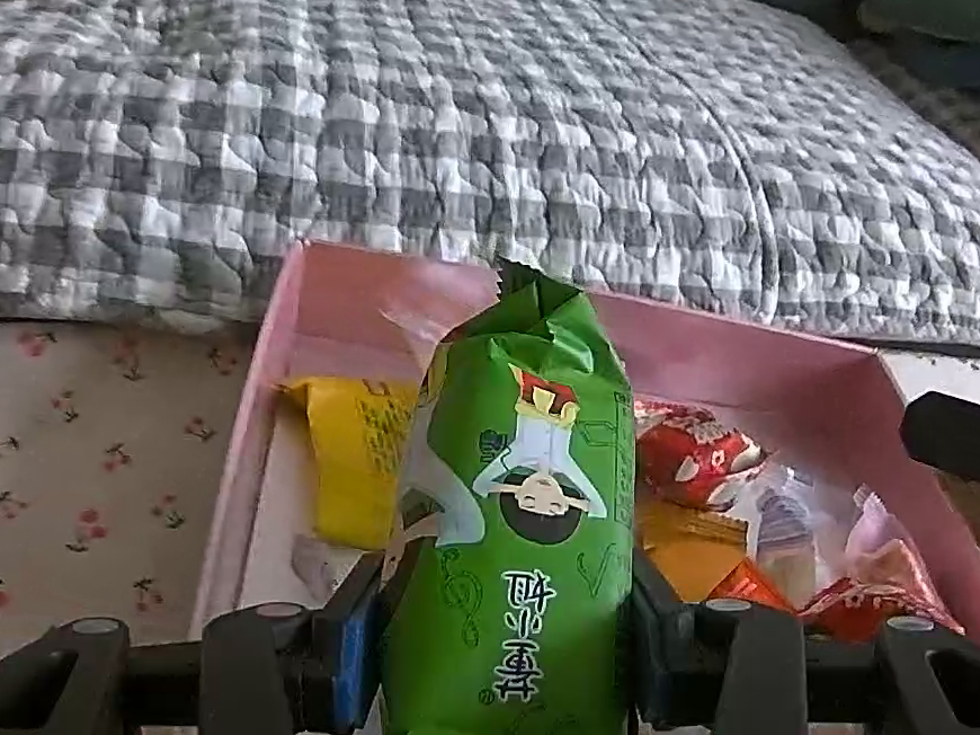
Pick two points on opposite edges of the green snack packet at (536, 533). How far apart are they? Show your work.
True span ~ 3.6 cm
Edges: (395, 529), (632, 537)
Span in the image = sqrt((632 - 395)**2 + (537 - 529)**2) = 237 px
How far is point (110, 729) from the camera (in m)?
0.076
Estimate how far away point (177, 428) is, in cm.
29.7
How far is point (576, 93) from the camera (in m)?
0.418
